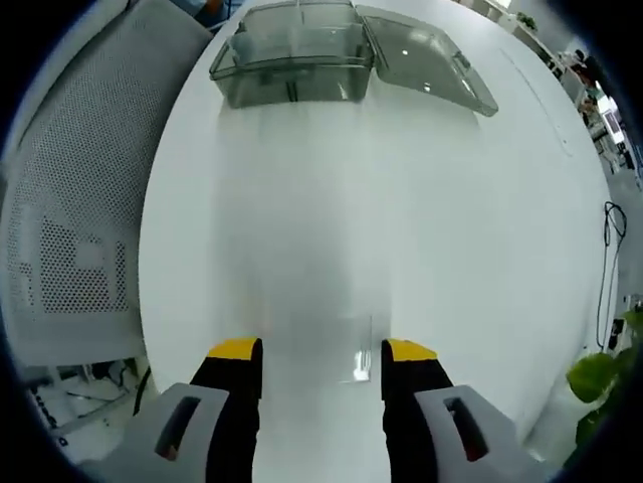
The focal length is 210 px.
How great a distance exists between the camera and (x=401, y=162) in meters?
0.135

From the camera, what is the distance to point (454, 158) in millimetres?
135

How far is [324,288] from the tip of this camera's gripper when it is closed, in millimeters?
37

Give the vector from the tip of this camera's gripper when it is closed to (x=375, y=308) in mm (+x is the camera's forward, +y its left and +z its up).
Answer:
(-2, -29, 24)

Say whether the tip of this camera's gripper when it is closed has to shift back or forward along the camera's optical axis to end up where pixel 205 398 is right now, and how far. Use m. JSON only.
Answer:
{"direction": "back", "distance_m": 0.076}

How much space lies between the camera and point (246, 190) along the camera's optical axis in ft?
0.439

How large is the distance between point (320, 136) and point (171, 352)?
0.201 meters

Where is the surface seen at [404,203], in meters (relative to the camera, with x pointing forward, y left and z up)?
(0.131, -0.054, 0.028)

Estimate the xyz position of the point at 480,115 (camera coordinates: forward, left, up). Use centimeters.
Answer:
(14.1, -16.4, 13.5)

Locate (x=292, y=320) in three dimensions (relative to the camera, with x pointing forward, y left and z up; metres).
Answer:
(0.124, 0.018, -0.045)

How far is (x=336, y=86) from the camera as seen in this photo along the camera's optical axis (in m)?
0.122

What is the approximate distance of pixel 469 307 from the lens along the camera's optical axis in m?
0.122

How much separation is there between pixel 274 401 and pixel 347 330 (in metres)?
0.075

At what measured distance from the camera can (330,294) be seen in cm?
12.5

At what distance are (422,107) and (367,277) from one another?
6.04 inches

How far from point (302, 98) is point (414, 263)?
0.146 metres

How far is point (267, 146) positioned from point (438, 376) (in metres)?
0.167

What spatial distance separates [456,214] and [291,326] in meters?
0.136

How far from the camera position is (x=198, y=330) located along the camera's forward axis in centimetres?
12.3

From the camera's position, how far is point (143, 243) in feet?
0.430

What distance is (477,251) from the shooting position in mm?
126

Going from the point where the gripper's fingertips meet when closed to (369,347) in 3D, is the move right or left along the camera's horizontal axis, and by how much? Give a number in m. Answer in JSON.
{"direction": "right", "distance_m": 0.026}
